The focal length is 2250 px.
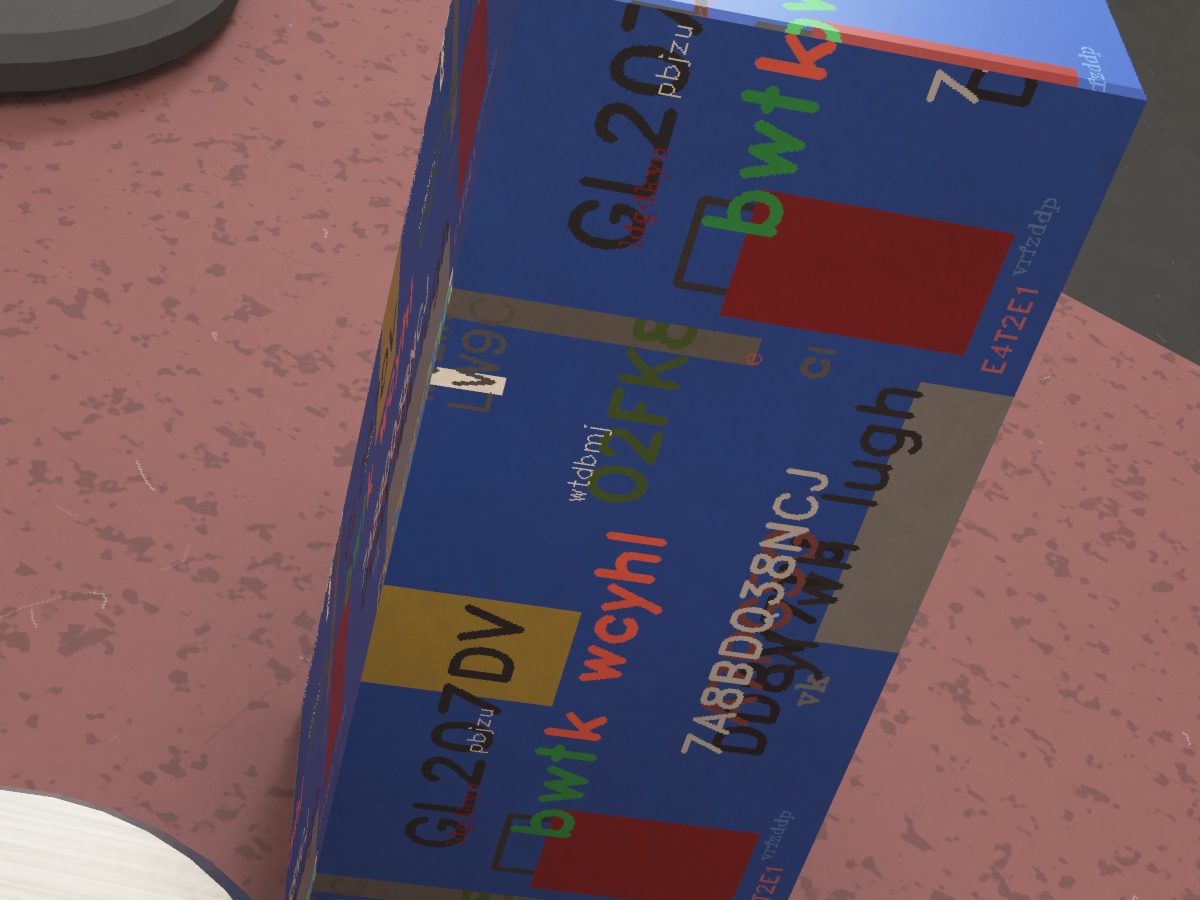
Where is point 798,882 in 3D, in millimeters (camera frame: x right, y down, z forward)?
(37, 80, 414)

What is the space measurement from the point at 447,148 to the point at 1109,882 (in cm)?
21.9

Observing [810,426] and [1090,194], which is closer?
[1090,194]

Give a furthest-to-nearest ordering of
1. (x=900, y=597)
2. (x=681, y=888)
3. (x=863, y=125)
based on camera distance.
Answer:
(x=681, y=888), (x=900, y=597), (x=863, y=125)

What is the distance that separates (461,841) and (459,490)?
0.068 meters

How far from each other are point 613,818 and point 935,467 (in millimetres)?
76

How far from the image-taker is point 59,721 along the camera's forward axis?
1.321 ft

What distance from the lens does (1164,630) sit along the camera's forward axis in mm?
493

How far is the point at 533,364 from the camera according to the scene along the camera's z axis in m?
0.267

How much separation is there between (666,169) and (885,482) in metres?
0.055

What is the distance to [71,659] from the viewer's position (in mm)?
414

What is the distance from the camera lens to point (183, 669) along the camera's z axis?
1.374 ft

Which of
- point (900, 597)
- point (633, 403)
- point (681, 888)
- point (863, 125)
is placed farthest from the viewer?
point (681, 888)

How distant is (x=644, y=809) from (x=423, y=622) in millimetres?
49

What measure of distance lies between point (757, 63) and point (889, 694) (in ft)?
0.782

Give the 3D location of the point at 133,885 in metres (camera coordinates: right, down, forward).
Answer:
(-0.051, 0.048, 0.245)

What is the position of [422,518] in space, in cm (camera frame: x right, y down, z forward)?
(-2.2, 0.9, 28.2)

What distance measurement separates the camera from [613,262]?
0.845 ft

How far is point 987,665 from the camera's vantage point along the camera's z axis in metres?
0.471

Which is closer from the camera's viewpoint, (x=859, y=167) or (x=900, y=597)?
(x=859, y=167)

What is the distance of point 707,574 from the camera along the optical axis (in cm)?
29.1

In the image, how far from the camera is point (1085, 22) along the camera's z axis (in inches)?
10.05

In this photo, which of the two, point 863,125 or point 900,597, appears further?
point 900,597
